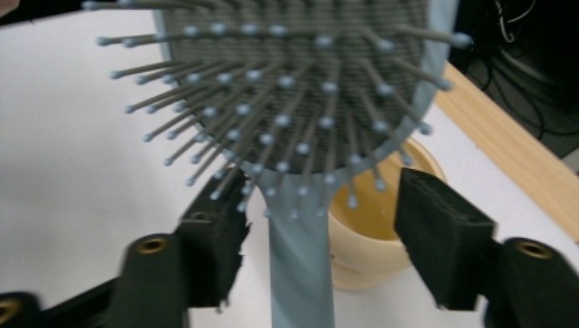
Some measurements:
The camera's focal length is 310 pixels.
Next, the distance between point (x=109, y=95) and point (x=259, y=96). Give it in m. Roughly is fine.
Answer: Approx. 0.33 m.
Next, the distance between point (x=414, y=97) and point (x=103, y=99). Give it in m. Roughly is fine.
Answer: Approx. 0.35 m.
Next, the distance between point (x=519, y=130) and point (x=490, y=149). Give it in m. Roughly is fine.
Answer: Approx. 0.06 m.
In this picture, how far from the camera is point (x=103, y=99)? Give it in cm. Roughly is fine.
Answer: Approx. 33 cm.
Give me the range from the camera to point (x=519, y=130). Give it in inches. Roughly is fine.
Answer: Approx. 15 in.
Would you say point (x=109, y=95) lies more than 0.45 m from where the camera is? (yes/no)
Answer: No.
